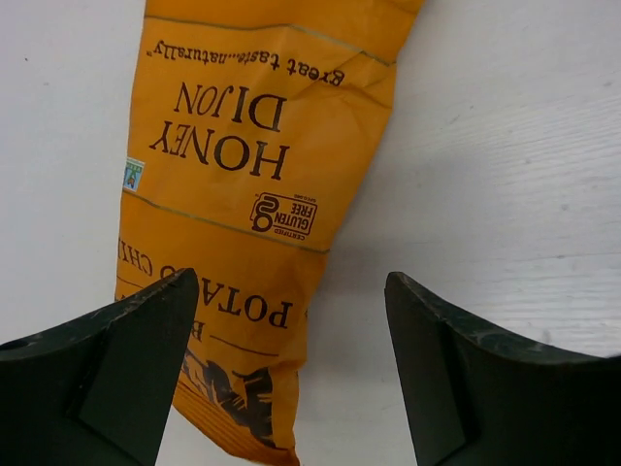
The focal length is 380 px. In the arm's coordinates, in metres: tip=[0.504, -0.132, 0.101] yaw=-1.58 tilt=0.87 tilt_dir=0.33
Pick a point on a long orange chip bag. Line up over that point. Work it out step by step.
Long orange chip bag: pixel (243, 175)
Spot straight below the gripper: (324, 264)
Error right in the image ~ -0.041 m
Error up in the image ~ 0.045 m
Image right, in the arm's axes = (cos(yaw), sin(yaw)) = (cos(-1.58), sin(-1.58)) = (-0.009, -1.000)
Image up, in the arm's axes = (-sin(yaw), cos(yaw)) = (1.000, -0.009)
Move = error right * image right + error up * image up = -0.041 * (-0.009, -1.000) + 0.045 * (1.000, -0.009) = (0.045, 0.041) m
Target = tip + move = (0.504, -0.132) + (0.045, 0.041) = (0.549, -0.091) m
Length of the move = sqrt(0.045**2 + 0.041**2) = 0.061 m
Lined up before moving (within 0.02 m)? 0.061 >= 0.02, so no
